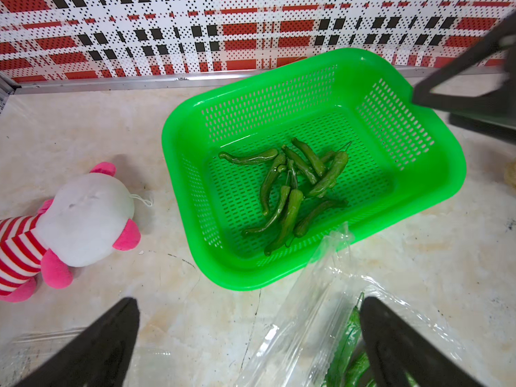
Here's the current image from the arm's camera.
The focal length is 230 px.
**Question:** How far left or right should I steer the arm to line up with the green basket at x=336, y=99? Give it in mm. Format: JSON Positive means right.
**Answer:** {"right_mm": 174}

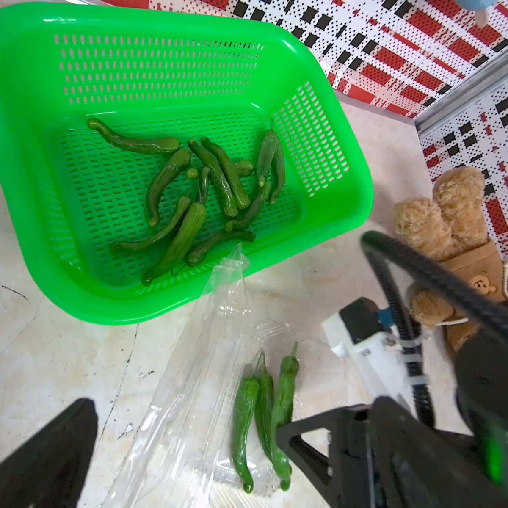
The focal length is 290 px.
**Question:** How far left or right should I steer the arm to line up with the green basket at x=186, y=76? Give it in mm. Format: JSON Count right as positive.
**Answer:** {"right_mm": -56}

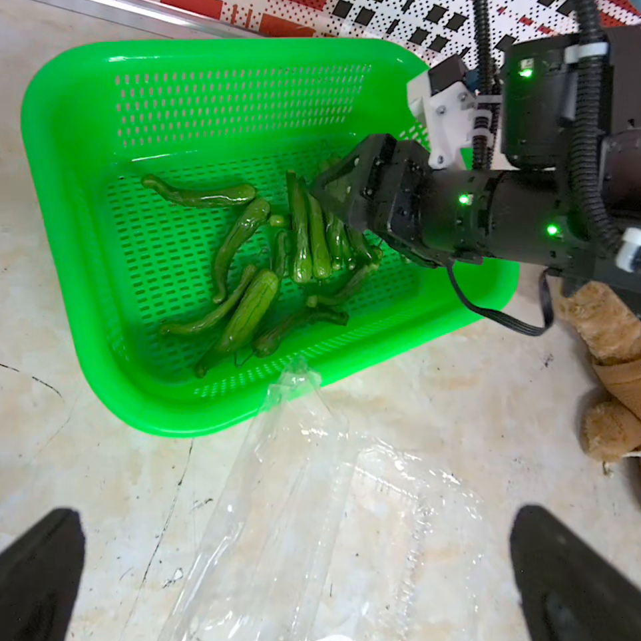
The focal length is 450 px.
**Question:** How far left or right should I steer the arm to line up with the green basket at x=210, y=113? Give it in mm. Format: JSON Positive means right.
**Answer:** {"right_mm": -76}

